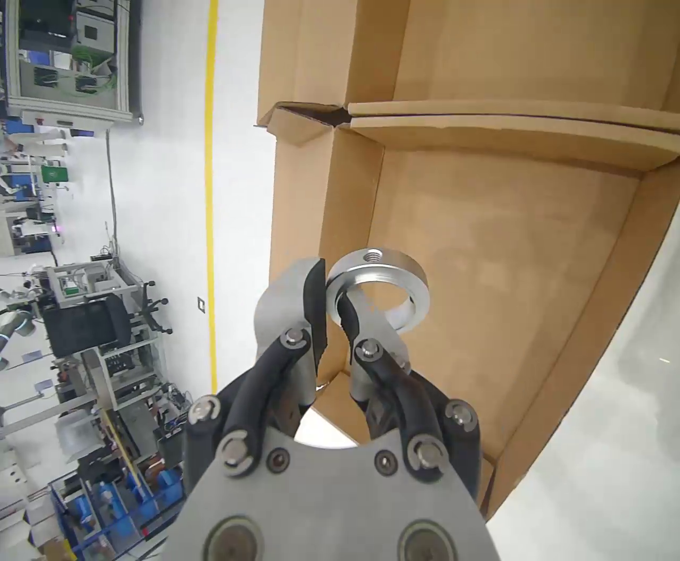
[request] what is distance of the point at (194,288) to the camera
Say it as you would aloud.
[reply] two hundred twenty-four centimetres
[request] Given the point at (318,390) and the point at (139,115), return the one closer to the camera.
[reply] the point at (318,390)
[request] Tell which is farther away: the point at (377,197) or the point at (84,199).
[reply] the point at (84,199)
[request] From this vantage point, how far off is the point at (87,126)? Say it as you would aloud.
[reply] two hundred thirteen centimetres
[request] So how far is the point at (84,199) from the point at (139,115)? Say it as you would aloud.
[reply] two hundred ninety-two centimetres
